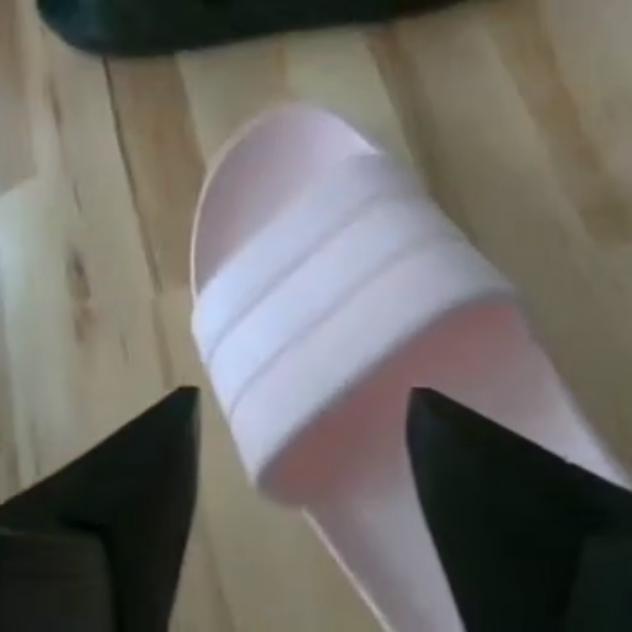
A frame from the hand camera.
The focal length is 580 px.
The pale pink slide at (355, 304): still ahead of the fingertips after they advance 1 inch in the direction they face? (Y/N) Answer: Y.
